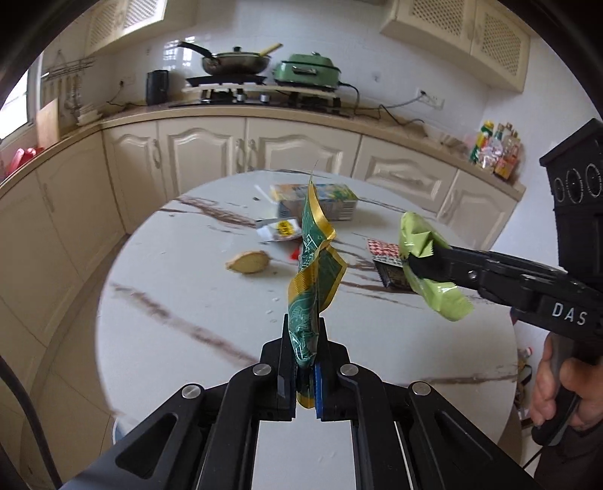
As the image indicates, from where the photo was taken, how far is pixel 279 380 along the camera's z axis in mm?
77

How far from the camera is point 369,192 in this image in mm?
427

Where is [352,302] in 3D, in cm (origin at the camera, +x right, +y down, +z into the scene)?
(4.8, 3.4, 22.4)

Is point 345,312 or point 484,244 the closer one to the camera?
point 345,312

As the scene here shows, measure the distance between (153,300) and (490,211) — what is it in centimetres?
119.5

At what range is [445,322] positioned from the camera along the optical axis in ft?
0.717

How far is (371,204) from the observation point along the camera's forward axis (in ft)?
1.276

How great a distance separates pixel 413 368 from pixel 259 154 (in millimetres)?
822

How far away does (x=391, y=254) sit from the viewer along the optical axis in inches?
11.28

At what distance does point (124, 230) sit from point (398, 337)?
1.515 meters

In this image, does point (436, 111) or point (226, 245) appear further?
point (436, 111)

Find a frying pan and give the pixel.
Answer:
(234, 62)

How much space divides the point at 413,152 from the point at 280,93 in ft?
2.140

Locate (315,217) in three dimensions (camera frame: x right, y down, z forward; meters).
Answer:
(0.006, -0.021, 0.098)

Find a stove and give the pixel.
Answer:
[234,94]

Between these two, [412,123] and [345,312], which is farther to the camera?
[412,123]

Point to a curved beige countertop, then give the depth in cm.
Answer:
[264, 113], 67.8 cm

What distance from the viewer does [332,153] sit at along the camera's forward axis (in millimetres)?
760

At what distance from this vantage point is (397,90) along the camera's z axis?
964 mm

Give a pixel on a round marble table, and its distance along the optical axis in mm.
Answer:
(181,302), 193 mm

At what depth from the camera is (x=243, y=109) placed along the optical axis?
2.200 ft
